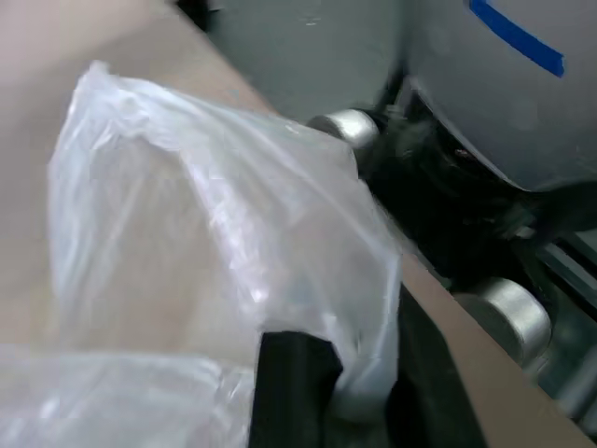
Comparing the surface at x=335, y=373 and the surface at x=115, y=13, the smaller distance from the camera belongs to the surface at x=335, y=373.
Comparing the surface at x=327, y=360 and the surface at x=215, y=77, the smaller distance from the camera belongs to the surface at x=327, y=360.
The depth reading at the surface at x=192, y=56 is 24 cm.
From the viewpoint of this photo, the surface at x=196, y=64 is 23 cm away.
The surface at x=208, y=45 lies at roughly 24 cm from the camera.
